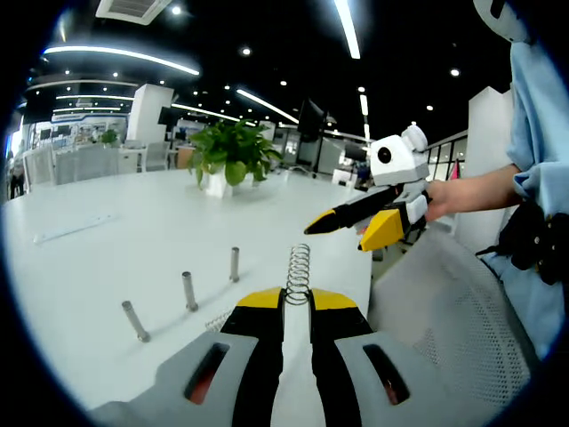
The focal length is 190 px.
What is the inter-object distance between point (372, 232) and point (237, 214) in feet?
1.460

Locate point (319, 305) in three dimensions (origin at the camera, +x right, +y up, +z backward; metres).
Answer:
(0.014, -0.050, -0.087)

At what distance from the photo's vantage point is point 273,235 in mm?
456

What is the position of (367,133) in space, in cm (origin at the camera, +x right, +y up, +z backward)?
(247.7, 241.6, -553.0)

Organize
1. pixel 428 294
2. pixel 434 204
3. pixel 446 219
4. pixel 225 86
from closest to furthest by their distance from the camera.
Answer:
pixel 428 294 → pixel 434 204 → pixel 446 219 → pixel 225 86

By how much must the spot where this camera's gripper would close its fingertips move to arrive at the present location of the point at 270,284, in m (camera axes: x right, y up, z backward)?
(-0.038, -0.064, -0.165)

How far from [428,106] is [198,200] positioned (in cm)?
459.2

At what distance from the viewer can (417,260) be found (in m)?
0.245

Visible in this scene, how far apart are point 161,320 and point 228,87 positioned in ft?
18.208

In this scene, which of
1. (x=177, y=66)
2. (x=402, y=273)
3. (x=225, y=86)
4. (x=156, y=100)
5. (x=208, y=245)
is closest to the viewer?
(x=402, y=273)

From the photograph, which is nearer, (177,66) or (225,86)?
(177,66)

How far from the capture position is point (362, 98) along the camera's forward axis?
3.782 metres

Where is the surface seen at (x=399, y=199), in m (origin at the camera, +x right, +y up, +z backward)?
(0.114, 0.008, -0.178)

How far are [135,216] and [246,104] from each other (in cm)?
614.8

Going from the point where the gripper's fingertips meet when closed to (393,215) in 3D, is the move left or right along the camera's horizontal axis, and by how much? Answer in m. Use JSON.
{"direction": "right", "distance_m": 0.092}

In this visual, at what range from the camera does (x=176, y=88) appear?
148.28 inches

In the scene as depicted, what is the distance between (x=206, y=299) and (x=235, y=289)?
0.157 feet

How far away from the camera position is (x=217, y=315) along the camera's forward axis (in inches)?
7.66

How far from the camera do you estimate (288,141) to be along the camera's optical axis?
20.107ft

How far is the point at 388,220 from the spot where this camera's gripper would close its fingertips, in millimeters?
107

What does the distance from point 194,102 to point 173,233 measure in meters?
6.071

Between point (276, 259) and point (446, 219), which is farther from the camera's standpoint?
point (446, 219)

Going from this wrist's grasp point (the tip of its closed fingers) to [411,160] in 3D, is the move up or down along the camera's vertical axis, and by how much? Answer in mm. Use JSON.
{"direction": "up", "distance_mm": 114}

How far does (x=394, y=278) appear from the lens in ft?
0.890

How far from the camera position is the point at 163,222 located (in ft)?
1.245

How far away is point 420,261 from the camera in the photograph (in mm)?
237

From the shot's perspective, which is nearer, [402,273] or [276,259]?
[402,273]
